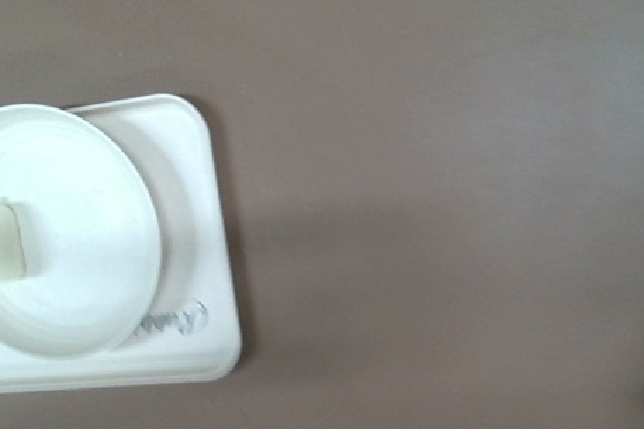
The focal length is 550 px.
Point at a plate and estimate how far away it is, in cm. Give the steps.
Position in the image: (37, 161)
Opposite edges: (44, 106), (44, 355)
Size in the image = 355 - 106 = 249 px
True size ~ 19.9 cm
Depth = focal length * true size / size in the image = 550 * 19.9 / 249 = 44.0 cm
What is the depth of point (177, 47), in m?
0.39
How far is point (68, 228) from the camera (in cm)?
42.4
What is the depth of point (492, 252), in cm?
38.5
